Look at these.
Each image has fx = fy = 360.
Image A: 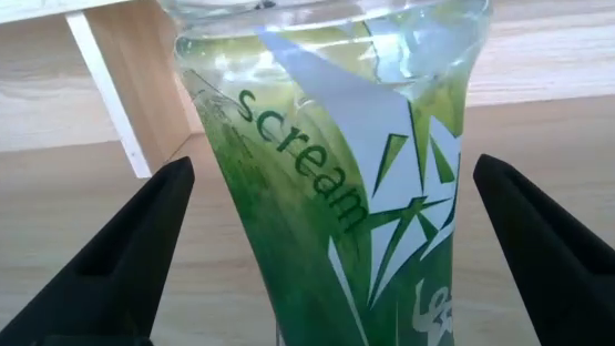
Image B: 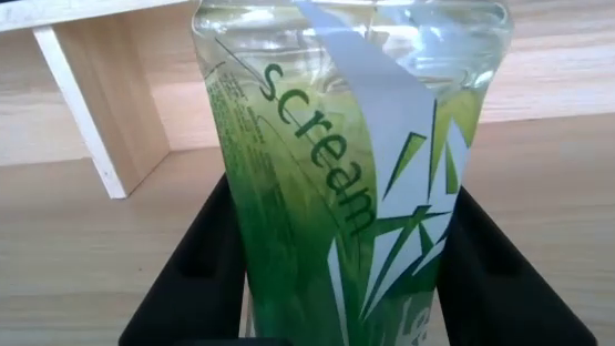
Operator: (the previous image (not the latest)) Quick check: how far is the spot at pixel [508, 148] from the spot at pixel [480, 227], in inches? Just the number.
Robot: 5.0
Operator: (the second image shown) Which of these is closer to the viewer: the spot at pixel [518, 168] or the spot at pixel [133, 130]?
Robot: spot at pixel [518, 168]
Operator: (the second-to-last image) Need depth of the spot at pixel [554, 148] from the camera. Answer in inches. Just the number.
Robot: 12.6
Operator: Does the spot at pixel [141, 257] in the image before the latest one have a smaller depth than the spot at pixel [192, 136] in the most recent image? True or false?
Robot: True
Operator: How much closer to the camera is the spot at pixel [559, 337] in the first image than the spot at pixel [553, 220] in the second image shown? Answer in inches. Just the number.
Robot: 6.8
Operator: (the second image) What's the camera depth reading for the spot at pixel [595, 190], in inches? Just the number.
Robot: 10.9
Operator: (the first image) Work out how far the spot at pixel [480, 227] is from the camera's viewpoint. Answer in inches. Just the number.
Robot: 9.6
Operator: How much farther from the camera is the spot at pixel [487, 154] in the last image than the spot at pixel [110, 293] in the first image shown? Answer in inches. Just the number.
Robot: 11.0
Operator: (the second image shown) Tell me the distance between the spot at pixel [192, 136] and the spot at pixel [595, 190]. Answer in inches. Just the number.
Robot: 16.3
